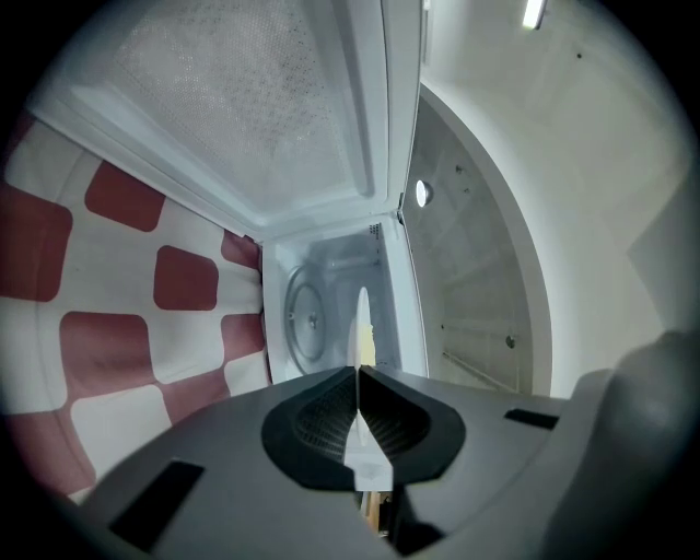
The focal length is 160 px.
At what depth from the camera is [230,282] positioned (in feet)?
0.677

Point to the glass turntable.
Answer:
(306, 322)

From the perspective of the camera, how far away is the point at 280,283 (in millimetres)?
259

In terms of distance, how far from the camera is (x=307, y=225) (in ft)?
0.769

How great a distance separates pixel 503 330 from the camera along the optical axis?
2.291 m

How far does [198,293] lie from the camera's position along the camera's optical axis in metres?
0.154

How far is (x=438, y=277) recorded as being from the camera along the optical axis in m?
4.763

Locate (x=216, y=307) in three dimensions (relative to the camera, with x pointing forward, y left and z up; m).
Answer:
(0.177, 0.175, -0.030)

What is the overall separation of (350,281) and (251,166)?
1.300 ft

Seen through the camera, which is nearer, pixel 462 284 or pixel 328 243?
pixel 328 243

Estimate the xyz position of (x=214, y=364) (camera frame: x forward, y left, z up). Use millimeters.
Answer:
(156, 167, -98)

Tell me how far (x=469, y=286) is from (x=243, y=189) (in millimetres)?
4169

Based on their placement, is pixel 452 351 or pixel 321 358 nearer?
pixel 321 358

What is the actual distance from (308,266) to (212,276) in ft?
0.719

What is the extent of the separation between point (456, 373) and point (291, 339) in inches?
213.23

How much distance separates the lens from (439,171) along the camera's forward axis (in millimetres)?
3200

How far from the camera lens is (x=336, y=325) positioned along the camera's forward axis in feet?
1.577
